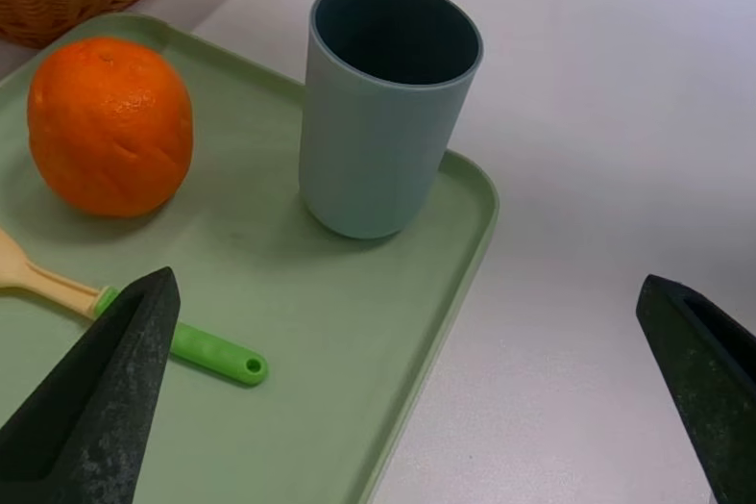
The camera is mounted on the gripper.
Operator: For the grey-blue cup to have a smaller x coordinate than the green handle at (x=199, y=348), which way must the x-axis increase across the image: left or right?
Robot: Left
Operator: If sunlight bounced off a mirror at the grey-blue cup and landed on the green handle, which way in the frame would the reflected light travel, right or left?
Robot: Left
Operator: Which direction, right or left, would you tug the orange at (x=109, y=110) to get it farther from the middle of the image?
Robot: Left
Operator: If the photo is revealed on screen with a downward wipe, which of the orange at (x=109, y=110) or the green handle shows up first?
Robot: The orange
